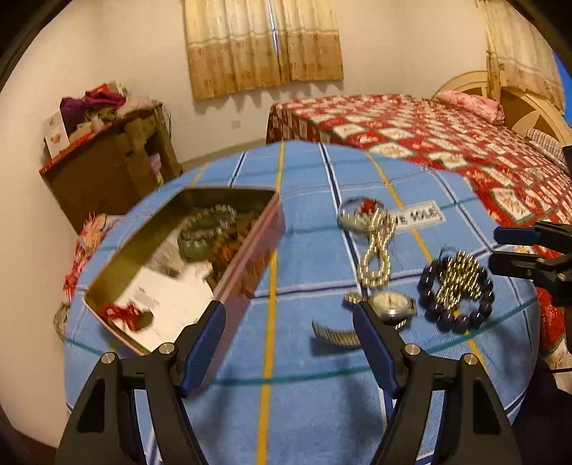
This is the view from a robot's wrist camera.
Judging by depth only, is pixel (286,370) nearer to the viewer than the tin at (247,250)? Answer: yep
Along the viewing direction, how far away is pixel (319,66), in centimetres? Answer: 162.8cm
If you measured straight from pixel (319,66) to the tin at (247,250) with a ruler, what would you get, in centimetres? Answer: 233.0cm
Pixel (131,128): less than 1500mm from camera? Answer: yep
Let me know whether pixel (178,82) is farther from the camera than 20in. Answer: yep
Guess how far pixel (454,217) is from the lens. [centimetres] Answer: 21.1cm
